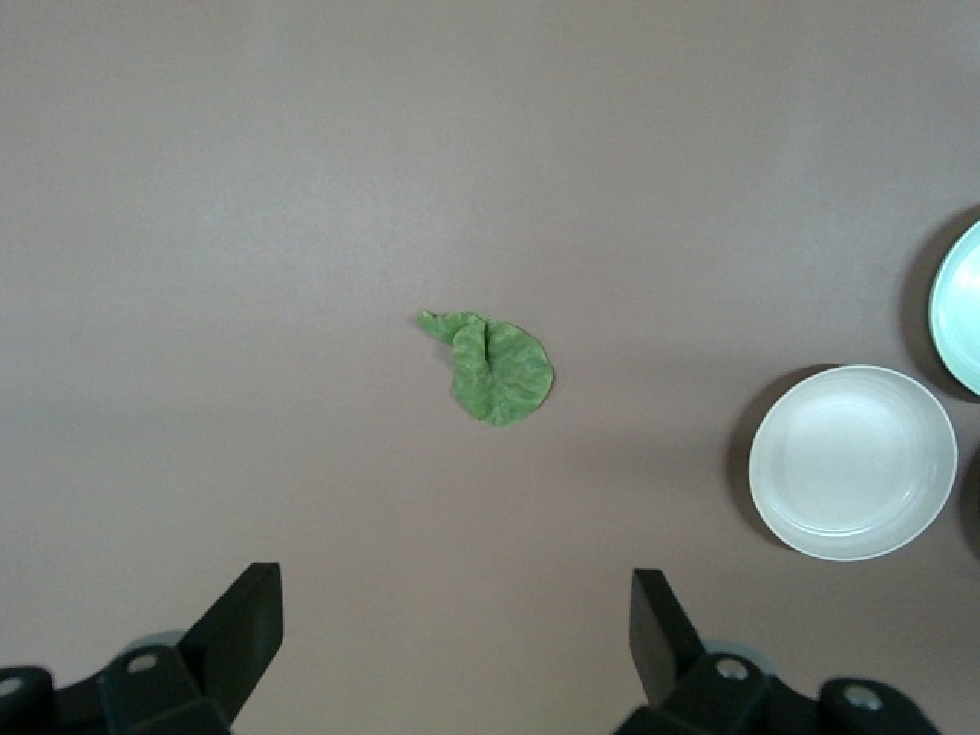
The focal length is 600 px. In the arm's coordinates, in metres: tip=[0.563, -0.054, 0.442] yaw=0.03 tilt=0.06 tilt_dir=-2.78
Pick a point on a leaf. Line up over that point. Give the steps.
Leaf: pixel (506, 374)
Where the gripper would land: (508, 389)
Gap right in the picture ≈ -0.003 m
Gap up in the picture ≈ 0.015 m
Picture right, in the arm's axes = (cos(yaw), sin(yaw)) = (cos(0.03), sin(0.03)) = (1.000, 0.030)
Picture up, in the arm's axes = (-sin(yaw), cos(yaw)) = (-0.030, 1.000)
Move = gap right × picture right + gap up × picture up = -0.003 × (1.000, 0.030) + 0.015 × (-0.030, 1.000) = (-0.003, 0.015) m
Goal = tip + move = (0.563, -0.054) + (-0.003, 0.015) = (0.560, -0.039) m
Length of the move = √((-0.003)² + 0.015²) = 0.015 m
Lined up already (within 0.02 m)? 0.015 < 0.02, so yes
